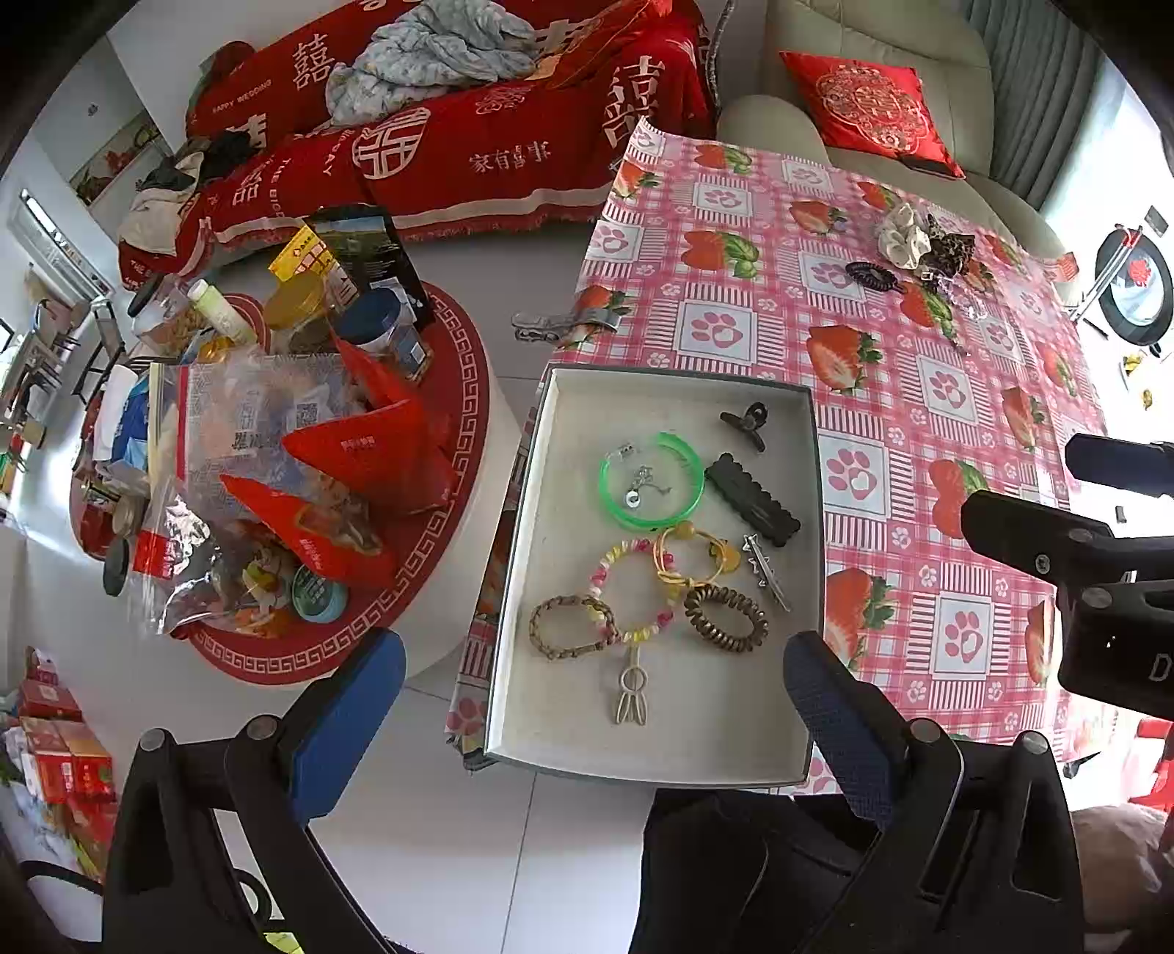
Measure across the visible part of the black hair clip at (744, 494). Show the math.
Real size: about 8.0 cm
Opposite edges: (712, 463), (790, 538)
Size in the image = sqrt((790 - 712)^2 + (538 - 463)^2) = 108 px
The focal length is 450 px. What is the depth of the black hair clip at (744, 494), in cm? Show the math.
Depth = focal length * real size / size in the image = 450 * 8.0 / 108 = 33.3 cm
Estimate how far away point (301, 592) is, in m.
0.507
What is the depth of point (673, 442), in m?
0.333
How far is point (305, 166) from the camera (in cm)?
92.5
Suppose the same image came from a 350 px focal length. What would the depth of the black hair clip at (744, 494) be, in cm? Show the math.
Depth = focal length * real size / size in the image = 350 * 8.0 / 108 = 25.9 cm
